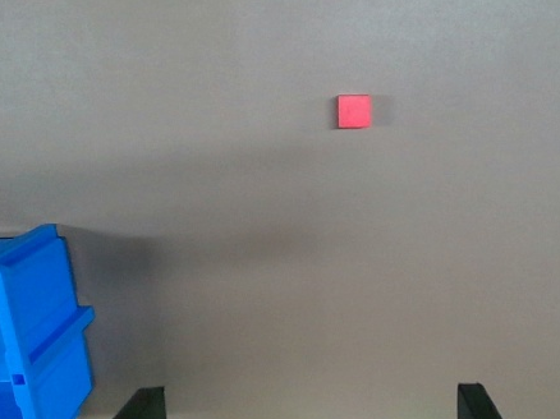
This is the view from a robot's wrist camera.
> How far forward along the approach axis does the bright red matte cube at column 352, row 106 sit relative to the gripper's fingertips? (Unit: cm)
40.5 cm
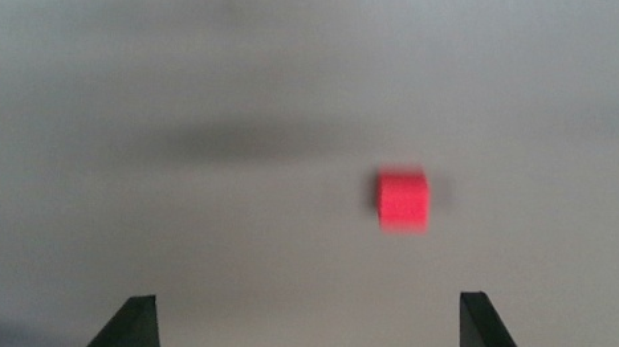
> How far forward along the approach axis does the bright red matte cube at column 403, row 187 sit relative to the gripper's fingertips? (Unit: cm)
21.9 cm
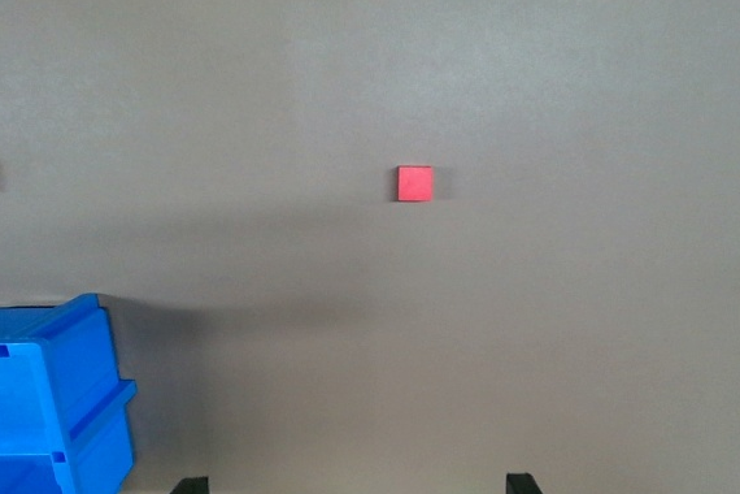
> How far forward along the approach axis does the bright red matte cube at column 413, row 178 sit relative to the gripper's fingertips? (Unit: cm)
38.6 cm
